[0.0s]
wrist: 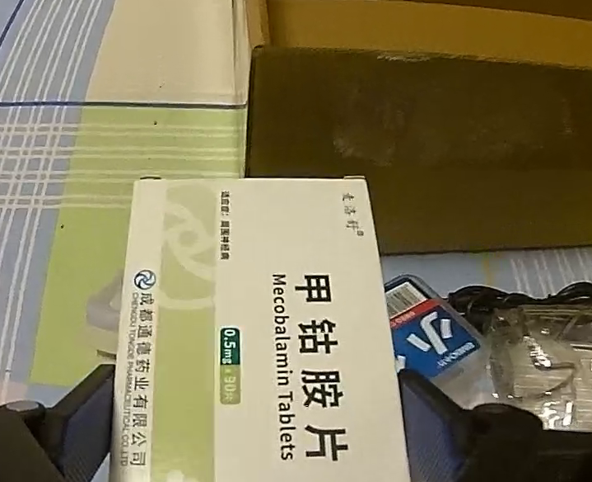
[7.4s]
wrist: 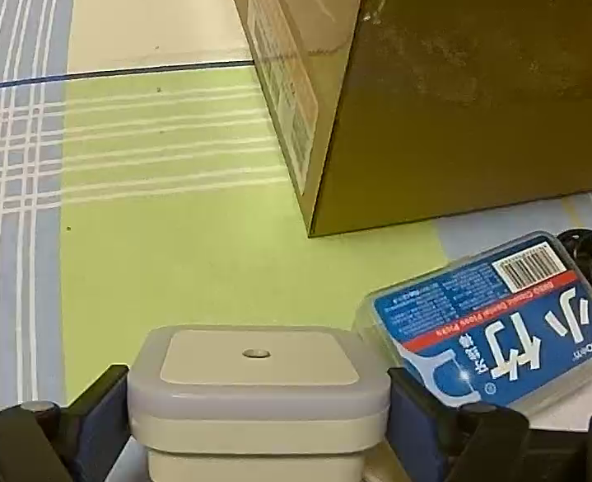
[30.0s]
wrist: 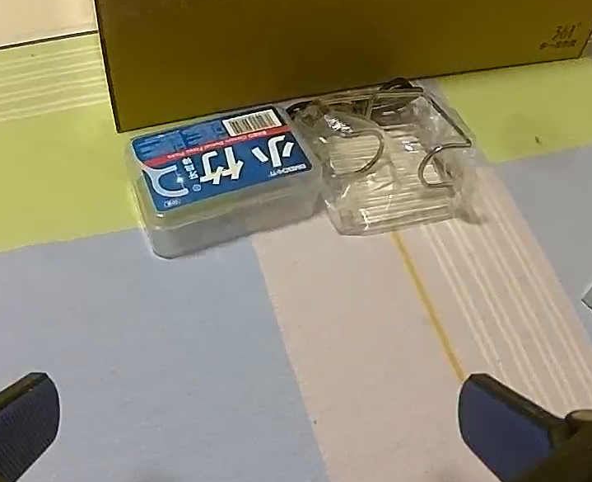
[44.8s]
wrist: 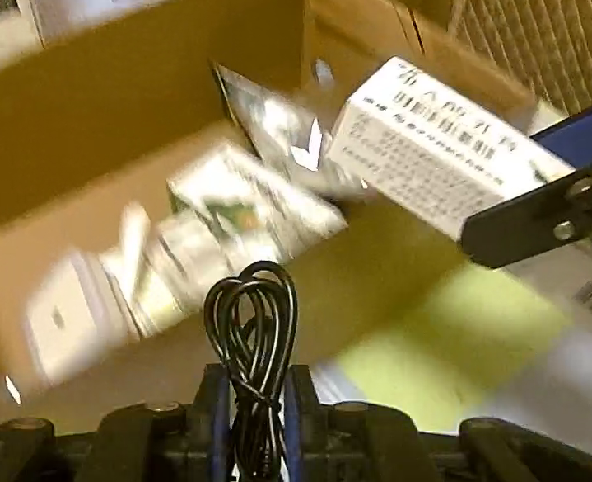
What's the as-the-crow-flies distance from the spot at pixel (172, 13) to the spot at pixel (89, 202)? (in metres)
0.132m.
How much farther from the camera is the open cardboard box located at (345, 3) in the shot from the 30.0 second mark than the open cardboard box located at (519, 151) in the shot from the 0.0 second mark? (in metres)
0.059m.
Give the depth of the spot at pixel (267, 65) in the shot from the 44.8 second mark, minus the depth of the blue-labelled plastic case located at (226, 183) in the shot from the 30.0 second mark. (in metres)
0.170m.
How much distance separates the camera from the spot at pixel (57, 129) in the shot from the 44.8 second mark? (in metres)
0.335m.
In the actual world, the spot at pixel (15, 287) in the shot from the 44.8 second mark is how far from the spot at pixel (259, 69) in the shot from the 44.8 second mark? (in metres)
0.220m.
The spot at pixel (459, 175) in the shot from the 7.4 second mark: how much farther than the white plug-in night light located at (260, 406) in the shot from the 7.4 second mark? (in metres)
0.084m.
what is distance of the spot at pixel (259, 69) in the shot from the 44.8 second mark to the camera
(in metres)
0.420m.
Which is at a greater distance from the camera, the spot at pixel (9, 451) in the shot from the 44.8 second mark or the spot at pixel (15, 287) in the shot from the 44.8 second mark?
The spot at pixel (15, 287) in the shot from the 44.8 second mark.
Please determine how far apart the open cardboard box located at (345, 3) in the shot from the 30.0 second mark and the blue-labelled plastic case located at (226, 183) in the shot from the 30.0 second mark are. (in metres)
0.106m.
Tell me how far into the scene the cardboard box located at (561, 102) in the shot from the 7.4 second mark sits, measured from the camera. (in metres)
0.177m.
